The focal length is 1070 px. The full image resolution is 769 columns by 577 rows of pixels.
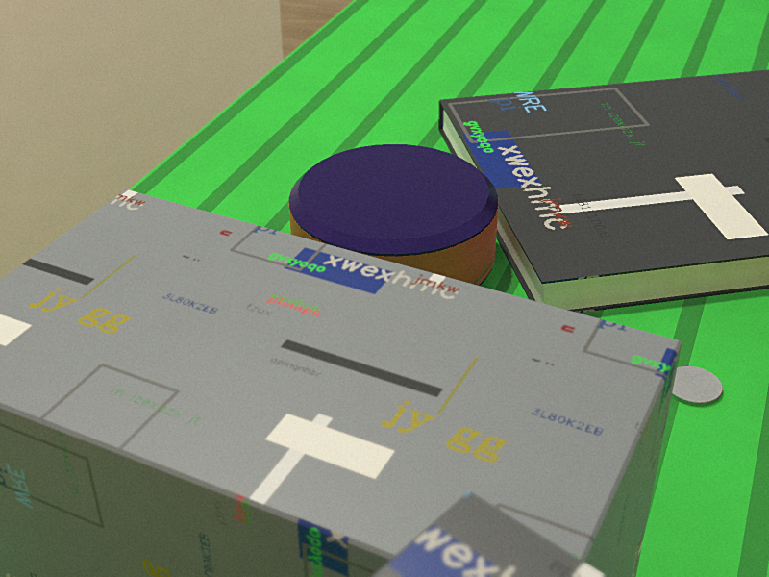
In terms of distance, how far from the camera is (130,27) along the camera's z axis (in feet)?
3.085

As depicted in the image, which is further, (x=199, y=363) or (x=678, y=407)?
(x=678, y=407)

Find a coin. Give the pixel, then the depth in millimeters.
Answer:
[696, 387], 381 millimeters

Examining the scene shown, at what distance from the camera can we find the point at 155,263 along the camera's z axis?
0.936ft

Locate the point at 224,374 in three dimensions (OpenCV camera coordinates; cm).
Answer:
(-3.7, 2.0, 24.8)

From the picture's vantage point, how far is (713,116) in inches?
20.61

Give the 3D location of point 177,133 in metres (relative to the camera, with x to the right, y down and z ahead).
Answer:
(-0.204, -0.153, 1.053)

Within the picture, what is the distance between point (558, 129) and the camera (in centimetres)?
51.3

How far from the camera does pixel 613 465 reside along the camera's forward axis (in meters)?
0.223

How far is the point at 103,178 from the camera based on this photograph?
951mm

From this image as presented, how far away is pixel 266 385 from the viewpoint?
244 millimetres

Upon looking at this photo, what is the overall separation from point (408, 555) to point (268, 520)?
0.204 feet

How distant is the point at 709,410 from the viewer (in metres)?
0.374

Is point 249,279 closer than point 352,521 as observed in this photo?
No

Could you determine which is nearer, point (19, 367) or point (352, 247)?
point (19, 367)

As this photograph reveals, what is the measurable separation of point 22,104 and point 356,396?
669 mm

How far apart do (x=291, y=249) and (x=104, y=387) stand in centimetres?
6.9

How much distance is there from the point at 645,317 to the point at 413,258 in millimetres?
95
